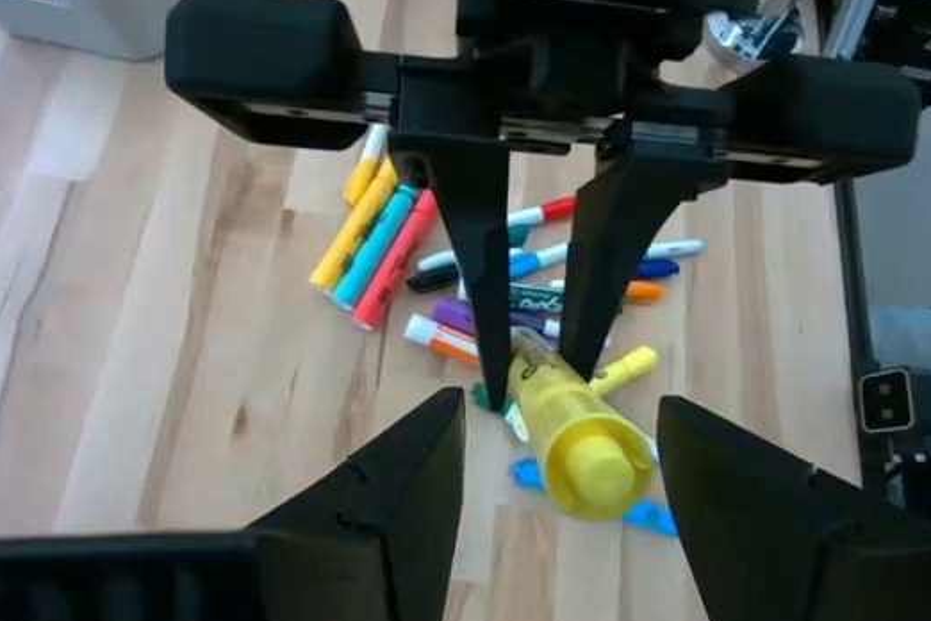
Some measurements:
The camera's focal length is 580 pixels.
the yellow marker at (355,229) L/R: left
